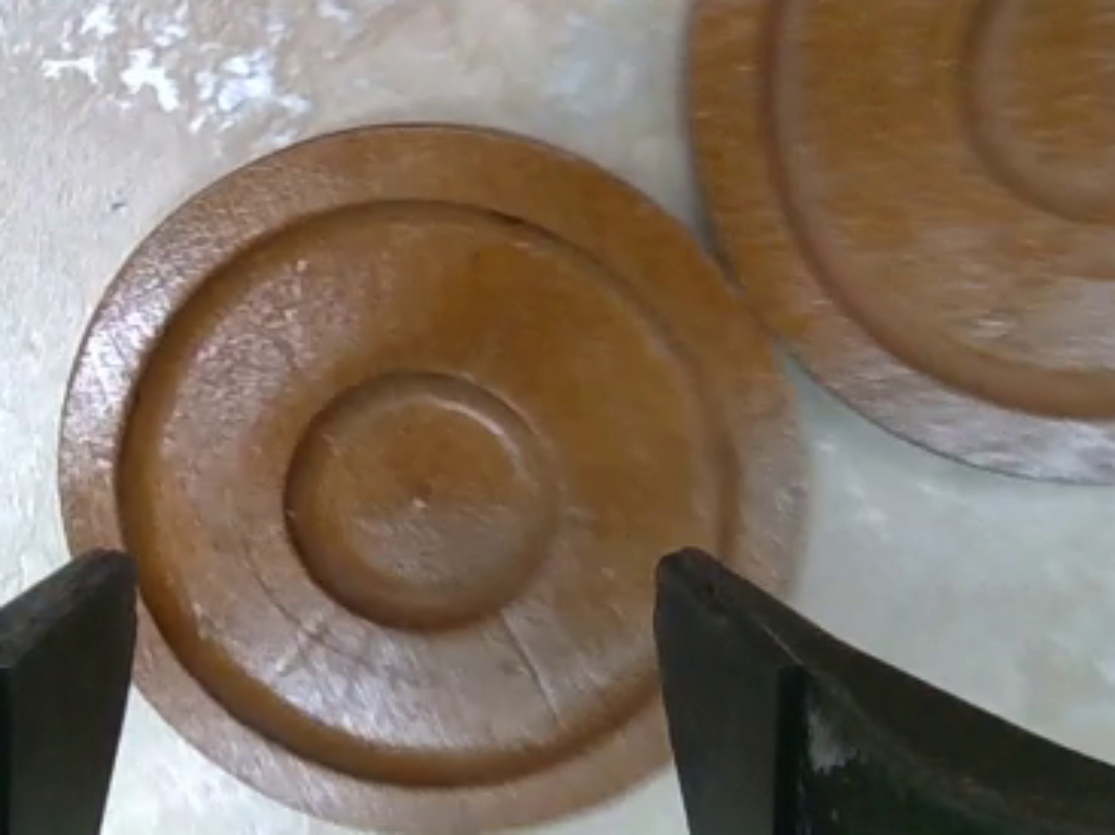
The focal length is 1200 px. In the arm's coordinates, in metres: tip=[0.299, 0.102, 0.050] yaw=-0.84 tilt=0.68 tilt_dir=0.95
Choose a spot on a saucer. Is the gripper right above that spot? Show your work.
Saucer: pixel (429, 481)
Spot straight below the gripper: (433, 507)
Error right in the picture ≈ -0.001 m
Error up in the picture ≈ 0.005 m
Picture right, in the arm's axes = (cos(yaw), sin(yaw)) = (cos(-0.84), sin(-0.84)) = (0.667, -0.745)
Picture up, in the arm's axes = (-sin(yaw), cos(yaw)) = (0.745, 0.667)
Move = error right × picture right + error up × picture up = -0.001 × (0.667, -0.745) + 0.005 × (0.745, 0.667) = (0.003, 0.004) m
New position = tip + move = (0.299, 0.102) + (0.003, 0.004) = (0.302, 0.106) m
Length of the move = √(0.003² + 0.004²) = 0.005 m
Lined up (within 0.02 m)? 0.005 < 0.02, so yes
